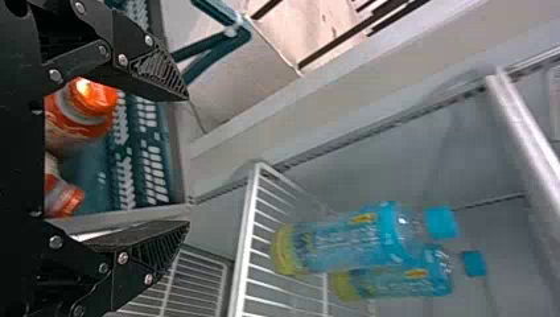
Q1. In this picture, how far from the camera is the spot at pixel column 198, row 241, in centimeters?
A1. about 74.0cm

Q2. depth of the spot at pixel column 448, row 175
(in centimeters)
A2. about 42.4cm

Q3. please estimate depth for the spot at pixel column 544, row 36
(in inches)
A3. about 9.5in

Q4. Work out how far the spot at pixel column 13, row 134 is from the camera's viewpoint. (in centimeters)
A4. about 8.3cm

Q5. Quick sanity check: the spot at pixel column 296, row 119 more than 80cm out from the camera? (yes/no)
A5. no

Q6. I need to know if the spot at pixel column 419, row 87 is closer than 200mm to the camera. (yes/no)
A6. no

